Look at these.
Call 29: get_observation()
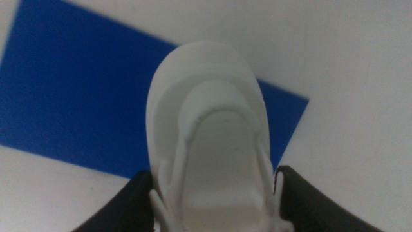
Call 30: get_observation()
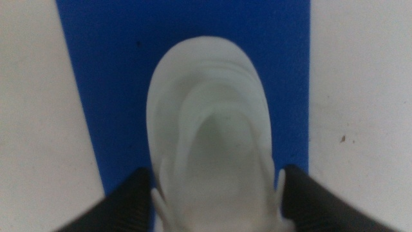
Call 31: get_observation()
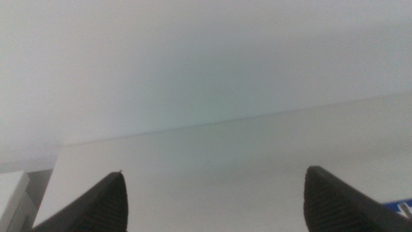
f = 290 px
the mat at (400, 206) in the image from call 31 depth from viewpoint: 17.3 in.
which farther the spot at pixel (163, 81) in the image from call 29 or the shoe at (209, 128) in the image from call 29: The spot at pixel (163, 81) in the image from call 29.
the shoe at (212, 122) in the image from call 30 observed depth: 4.7 in.
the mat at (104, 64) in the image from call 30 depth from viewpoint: 5.2 in.
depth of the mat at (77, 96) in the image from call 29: 6.7 in.
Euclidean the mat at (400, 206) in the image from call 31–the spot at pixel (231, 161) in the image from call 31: 10.9 in.
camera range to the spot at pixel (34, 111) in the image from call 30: 5.5 in.
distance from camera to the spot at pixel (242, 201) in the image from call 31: 18.8 in.
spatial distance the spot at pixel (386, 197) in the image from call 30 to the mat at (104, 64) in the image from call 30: 5.9 in.
